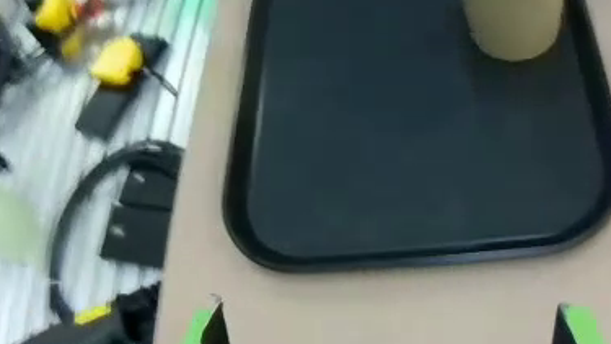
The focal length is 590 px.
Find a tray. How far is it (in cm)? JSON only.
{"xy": [391, 121], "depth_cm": 40.5}
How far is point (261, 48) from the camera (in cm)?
46.4
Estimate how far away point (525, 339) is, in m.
0.320
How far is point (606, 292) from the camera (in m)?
0.321
